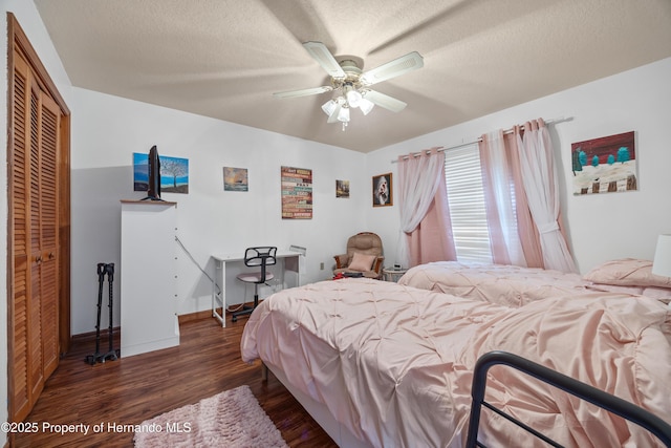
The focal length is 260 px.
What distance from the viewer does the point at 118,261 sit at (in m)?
2.96

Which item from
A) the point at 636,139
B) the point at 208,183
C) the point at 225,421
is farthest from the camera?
the point at 208,183

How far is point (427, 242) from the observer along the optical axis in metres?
4.05

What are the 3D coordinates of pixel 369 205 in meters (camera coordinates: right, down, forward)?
(0.66, -0.37, 5.14)

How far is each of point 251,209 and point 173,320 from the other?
5.72ft

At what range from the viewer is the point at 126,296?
2.48 metres

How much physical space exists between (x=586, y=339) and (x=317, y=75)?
260cm

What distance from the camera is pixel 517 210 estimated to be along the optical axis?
314 centimetres

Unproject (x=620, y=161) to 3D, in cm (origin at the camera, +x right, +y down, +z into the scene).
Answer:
(274, -61, 255)

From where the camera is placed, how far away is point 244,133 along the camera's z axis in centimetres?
381

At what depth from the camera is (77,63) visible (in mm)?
2328

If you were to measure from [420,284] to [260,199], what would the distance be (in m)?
2.53

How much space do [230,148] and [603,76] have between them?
4.25 meters

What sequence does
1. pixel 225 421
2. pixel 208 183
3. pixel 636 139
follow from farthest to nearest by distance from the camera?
pixel 208 183 → pixel 636 139 → pixel 225 421

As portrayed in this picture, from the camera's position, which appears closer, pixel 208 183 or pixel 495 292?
pixel 495 292

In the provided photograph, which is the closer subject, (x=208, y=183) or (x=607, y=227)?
(x=607, y=227)

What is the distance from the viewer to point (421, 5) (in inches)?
67.8

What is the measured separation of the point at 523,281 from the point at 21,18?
4.04m

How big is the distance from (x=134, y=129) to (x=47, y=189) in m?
1.25

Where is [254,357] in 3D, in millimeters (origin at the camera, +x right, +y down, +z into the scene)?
(-610, 999, 1986)

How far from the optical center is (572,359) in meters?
0.84

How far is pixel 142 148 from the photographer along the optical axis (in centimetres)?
311

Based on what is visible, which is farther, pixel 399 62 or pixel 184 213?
pixel 184 213
